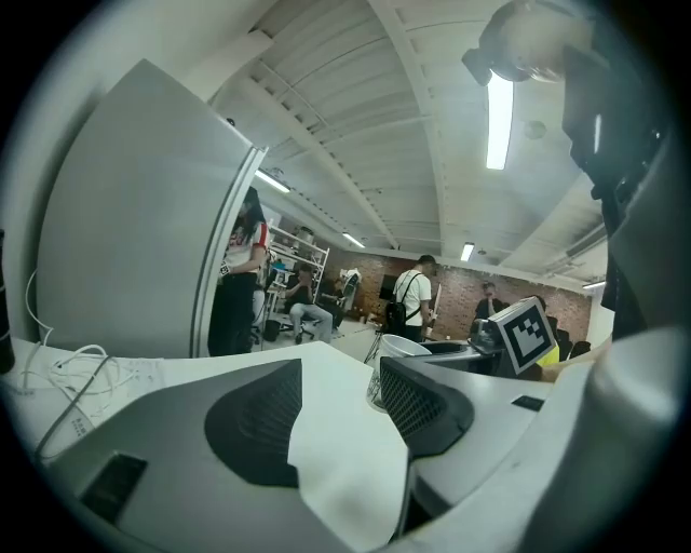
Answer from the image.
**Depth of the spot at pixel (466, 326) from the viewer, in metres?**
I'd say 3.876 m.

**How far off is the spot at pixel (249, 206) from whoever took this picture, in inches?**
The camera is 43.3 in from the spot at pixel (249, 206).

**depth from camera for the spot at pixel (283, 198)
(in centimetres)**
Maybe 362.9 cm.

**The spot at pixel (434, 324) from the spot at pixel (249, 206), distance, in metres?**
It's about 5.084 m.

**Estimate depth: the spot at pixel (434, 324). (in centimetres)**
437.0 cm from the camera.

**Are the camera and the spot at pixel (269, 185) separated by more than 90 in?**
yes

